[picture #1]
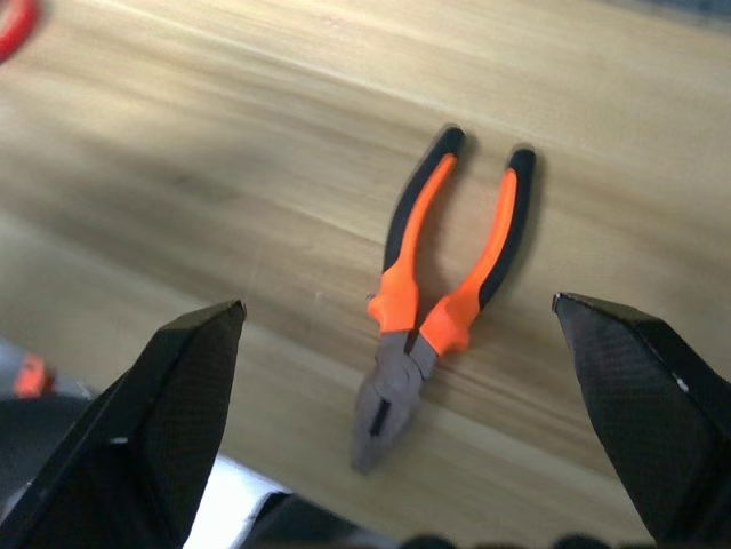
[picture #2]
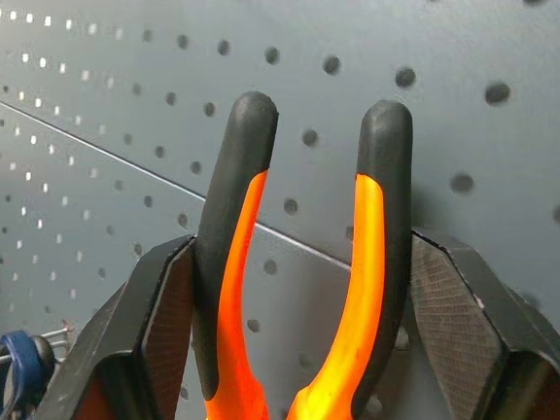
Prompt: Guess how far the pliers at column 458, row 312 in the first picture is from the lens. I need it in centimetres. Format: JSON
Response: {"estimate_cm": 17.6}

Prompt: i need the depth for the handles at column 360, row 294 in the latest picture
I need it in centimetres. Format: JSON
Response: {"estimate_cm": 8.6}

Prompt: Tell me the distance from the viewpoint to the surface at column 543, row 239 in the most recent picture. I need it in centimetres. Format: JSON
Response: {"estimate_cm": 9.7}

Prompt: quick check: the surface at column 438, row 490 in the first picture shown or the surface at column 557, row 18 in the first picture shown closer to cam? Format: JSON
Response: {"estimate": "surface at column 438, row 490 in the first picture shown"}

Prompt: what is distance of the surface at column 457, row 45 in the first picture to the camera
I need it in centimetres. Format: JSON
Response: {"estimate_cm": 23.5}

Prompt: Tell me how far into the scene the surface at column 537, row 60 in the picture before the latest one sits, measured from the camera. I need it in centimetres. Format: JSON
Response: {"estimate_cm": 23.0}

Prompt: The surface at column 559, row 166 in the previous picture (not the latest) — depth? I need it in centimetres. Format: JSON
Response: {"estimate_cm": 21.0}

